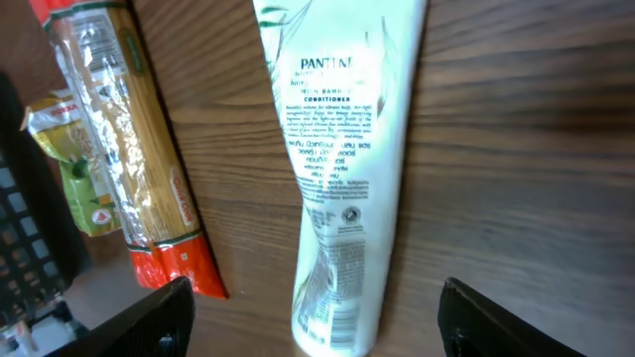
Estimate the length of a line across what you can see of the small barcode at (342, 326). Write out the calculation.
Actual size ≈ 1.2 cm
Endpoints: (331, 326), (356, 328)
Apparent size = √((356 - 331)² + (328 - 326)²) = 25 px
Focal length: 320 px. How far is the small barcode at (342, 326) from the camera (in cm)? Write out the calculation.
Depth = focal length × actual size / apparent size = 320 × 1.2 / 25 = 15.4 cm
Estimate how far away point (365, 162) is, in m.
0.14
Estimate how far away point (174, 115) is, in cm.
25.1
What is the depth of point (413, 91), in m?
0.14
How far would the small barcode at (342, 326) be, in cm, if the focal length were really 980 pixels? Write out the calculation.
Depth = focal length × actual size / apparent size = 980 × 1.2 / 25 = 47.0 cm
